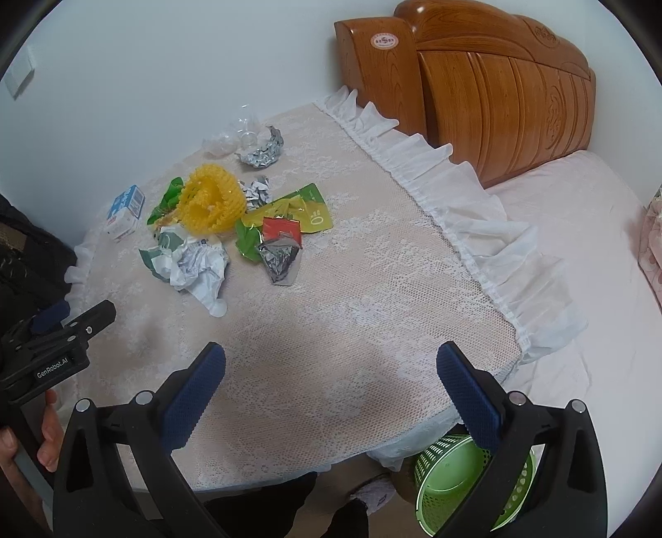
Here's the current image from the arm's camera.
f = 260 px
the table at column 331, row 331 camera distance:
21.2 cm
the spot at column 416, row 170 to the spot at column 389, row 437 depth separation:
13.3 cm
proximity winner the spot at column 193, row 266 vs the spot at column 533, row 370:
The spot at column 193, row 266
the spot at column 389, row 108 z distance from camera:
41.7 cm
sensor-to-spot at column 348, row 154 distance:
34.5 cm
the spot at column 253, row 178 distance to camera:
35.5 cm
